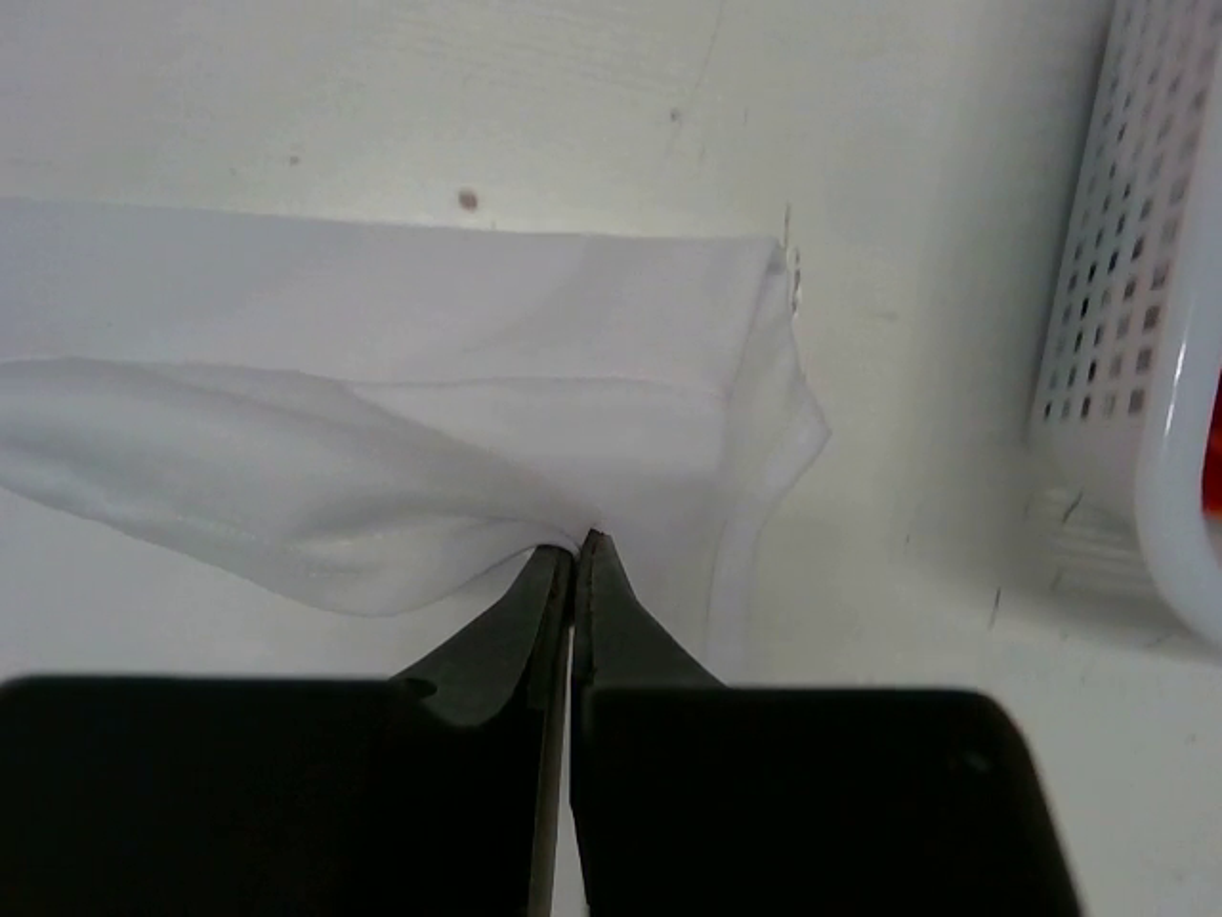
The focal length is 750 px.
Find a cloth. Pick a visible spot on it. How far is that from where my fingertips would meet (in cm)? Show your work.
Where the fingertips would meet: at (579, 553), depth ≈ 14.9 cm
Cloth: at (350, 415), depth ≈ 23.2 cm
Forward = object depth - fingertip depth = 23.2 - 14.9 = 8.3 cm
Right of the fingertips ≈ -7.5 cm
Down from the fingertips ≈ -3.3 cm
Distance = √(forward² + right² + down²) = √(8.3² + (-7.5)² + (-3.3)²) = 11.7 cm
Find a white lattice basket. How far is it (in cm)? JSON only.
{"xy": [1121, 409], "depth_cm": 18.3}
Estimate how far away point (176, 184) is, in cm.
23.2
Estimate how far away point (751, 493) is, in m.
0.253
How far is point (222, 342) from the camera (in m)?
0.235
